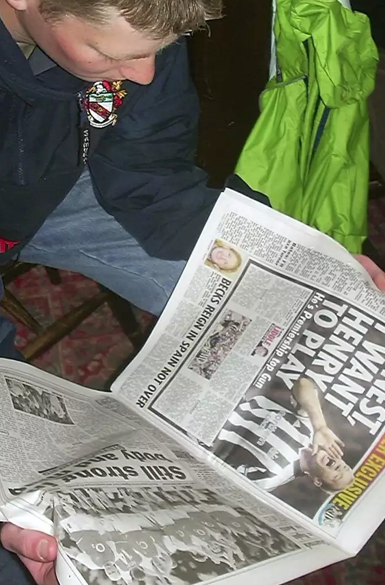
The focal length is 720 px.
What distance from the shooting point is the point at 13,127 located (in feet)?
2.28

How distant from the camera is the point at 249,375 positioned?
73 cm

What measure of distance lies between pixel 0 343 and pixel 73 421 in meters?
0.10

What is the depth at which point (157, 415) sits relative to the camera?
73 cm

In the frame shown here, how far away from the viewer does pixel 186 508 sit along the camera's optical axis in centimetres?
61

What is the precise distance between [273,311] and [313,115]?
326mm

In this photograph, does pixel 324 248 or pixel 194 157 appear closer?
pixel 324 248

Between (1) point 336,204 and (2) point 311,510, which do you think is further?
(1) point 336,204

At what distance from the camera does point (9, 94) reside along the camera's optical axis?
2.15 feet

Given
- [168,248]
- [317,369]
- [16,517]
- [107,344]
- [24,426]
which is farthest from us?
[107,344]

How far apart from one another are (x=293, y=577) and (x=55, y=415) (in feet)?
0.77

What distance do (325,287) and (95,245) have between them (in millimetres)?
306

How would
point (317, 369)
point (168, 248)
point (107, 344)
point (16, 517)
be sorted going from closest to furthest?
1. point (16, 517)
2. point (317, 369)
3. point (168, 248)
4. point (107, 344)

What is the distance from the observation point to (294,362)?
2.35 ft

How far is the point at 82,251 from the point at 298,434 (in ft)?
1.18

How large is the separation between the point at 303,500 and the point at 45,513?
0.25 m

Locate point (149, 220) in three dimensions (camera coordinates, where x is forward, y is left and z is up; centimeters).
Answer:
(85, 5, 9)

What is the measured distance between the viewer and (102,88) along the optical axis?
30.1 inches

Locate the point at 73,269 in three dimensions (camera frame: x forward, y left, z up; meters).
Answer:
(0.92, 0.15, 0.03)

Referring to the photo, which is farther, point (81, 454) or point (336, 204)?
point (336, 204)

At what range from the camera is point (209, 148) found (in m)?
1.06

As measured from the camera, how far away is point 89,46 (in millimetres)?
565

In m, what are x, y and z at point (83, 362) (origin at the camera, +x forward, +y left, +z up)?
(1.27, 0.19, -0.12)
